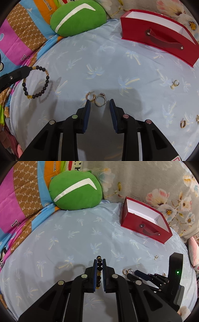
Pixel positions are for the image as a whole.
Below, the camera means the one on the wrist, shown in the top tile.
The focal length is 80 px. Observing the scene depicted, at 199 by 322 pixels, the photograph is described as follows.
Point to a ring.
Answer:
(100, 100)

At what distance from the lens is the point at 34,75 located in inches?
9.37

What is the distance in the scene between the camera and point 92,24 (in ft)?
1.144

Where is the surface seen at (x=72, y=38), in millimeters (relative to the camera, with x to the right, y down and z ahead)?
(-151, -243, 347)

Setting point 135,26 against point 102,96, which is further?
point 135,26

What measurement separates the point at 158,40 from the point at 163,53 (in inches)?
2.26

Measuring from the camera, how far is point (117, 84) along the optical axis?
0.478ft

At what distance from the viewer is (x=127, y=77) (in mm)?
150

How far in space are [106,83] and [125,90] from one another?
0.131 ft

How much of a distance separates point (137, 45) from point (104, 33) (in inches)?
6.32

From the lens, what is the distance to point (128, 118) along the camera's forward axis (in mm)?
72

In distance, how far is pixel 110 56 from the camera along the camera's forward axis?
194 mm

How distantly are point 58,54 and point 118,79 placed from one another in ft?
0.884

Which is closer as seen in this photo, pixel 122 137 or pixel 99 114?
pixel 122 137

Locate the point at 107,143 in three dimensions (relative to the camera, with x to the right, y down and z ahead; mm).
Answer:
(12, 92, 91)

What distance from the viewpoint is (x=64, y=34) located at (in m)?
0.355

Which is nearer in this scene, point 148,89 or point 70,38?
point 148,89

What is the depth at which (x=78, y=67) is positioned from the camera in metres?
0.195

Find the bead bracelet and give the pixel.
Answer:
(37,83)
